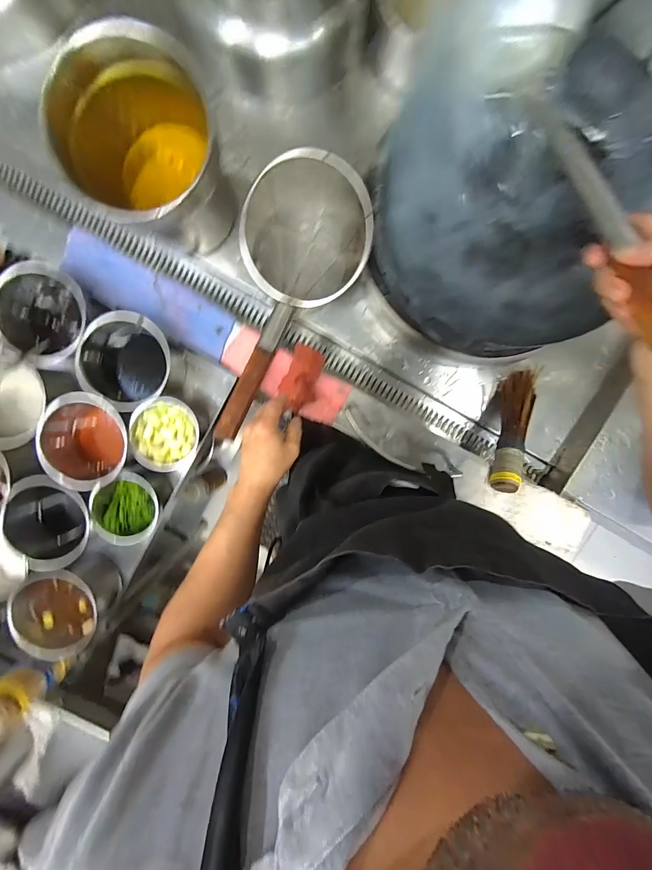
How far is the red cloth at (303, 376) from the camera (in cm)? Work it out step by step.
Opposite edges: (317, 350), (290, 416)
True size parallel to the image plane ≈ 12.9 cm
Size in pixels = √((317 − 290)² + (416 − 350)²) = 71 px
Focal length ≈ 340 px
Distance from the camera = focal length × true size / size in pixels = 340 × 12.9 / 71 = 61.8 cm
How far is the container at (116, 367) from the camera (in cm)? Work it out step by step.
Opposite edges: (123, 310), (123, 413)
True size parallel to the image plane ≈ 19.0 cm
Size in pixels = 413 − 310 = 103 px
Distance from the camera = focal length × true size / size in pixels = 340 × 19.0 / 103 = 62.7 cm
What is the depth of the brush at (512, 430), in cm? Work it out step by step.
Opposite edges: (519, 370), (507, 493)
True size parallel to the image plane ≈ 24.2 cm
Size in pixels = √((519 − 507)² + (493 − 370)²) = 124 px
Distance from the camera = focal length × true size / size in pixels = 340 × 24.2 / 124 = 66.4 cm
